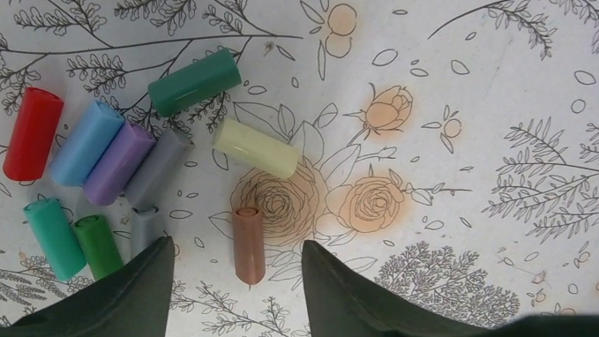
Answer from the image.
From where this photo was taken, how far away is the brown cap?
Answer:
148 mm
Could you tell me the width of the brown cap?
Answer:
12 mm
